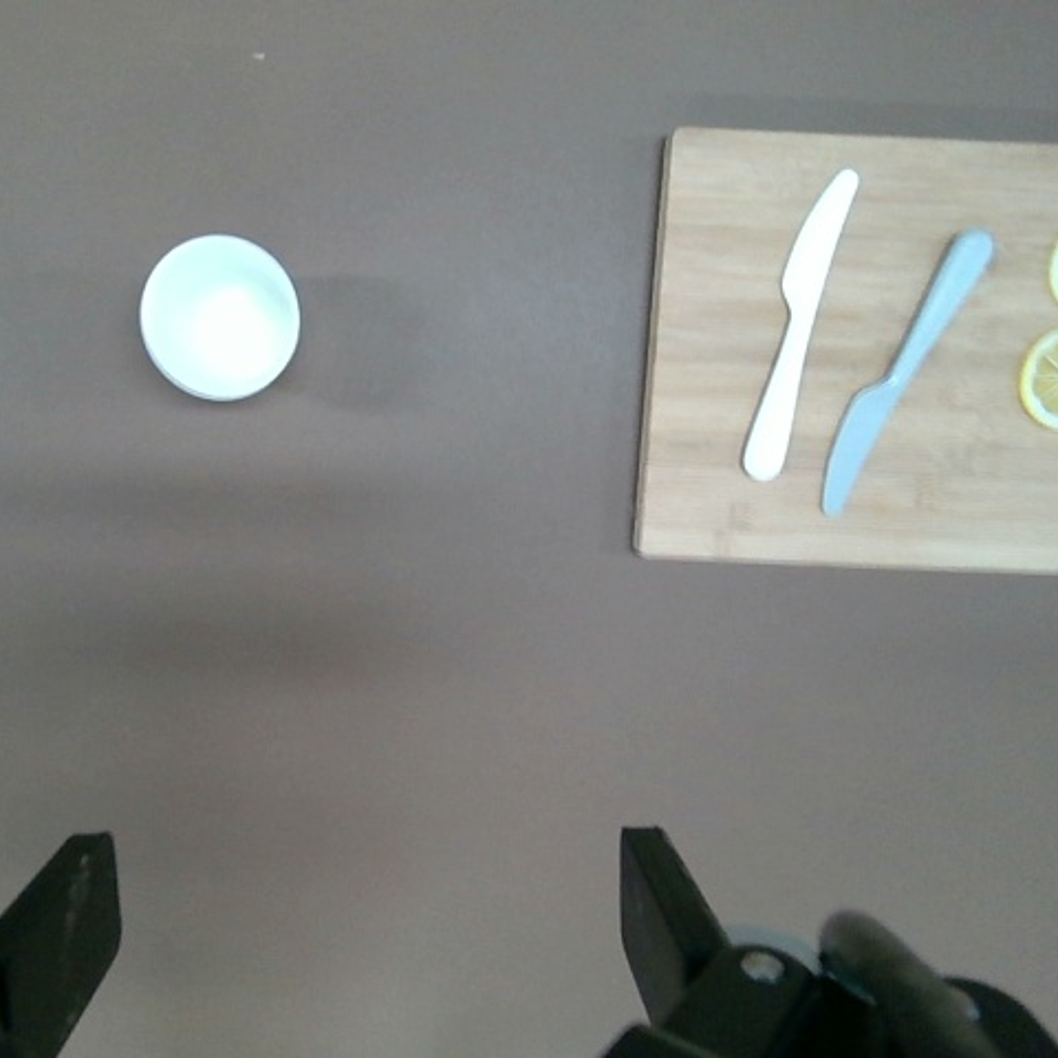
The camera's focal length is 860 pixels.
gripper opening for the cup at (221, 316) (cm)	8
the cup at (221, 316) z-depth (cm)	44
